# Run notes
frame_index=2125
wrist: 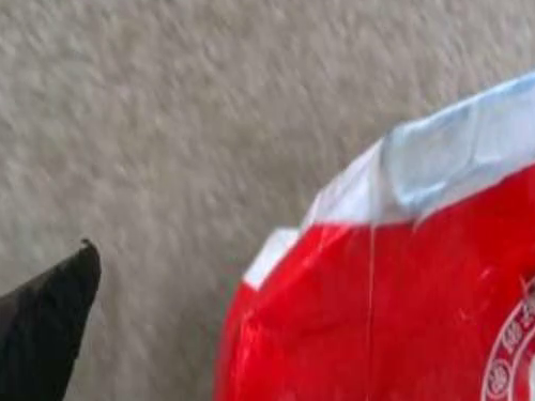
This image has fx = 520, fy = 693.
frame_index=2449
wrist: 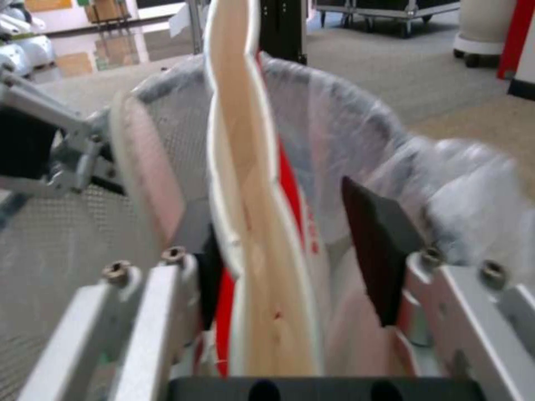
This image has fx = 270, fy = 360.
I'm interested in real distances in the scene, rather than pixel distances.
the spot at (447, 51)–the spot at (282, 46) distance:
47 inches
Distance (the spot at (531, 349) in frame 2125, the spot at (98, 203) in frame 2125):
4 inches
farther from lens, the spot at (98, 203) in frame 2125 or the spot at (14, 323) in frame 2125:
the spot at (98, 203) in frame 2125
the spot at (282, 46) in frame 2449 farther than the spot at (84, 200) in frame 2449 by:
50 inches
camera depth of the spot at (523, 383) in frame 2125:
4 inches
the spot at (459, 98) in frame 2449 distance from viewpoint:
48 inches
